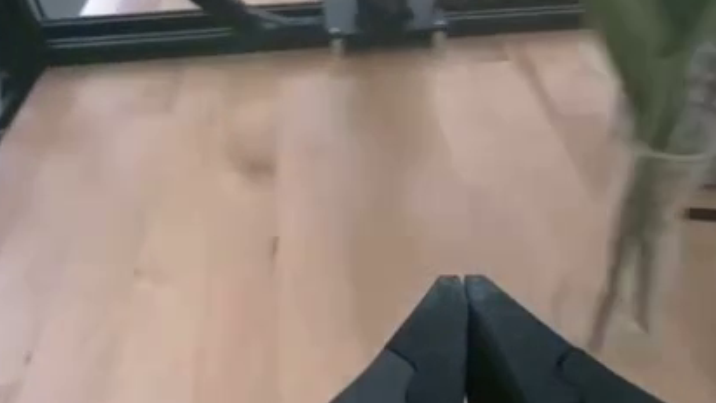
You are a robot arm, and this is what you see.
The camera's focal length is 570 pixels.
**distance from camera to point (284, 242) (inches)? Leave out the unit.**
15.4

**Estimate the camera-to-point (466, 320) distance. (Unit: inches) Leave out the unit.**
3.3

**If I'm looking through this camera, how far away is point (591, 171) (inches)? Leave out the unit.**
17.0

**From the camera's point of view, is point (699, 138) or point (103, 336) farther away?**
point (103, 336)

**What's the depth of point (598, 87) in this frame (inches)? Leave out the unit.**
20.4

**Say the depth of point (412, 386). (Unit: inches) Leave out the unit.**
2.5

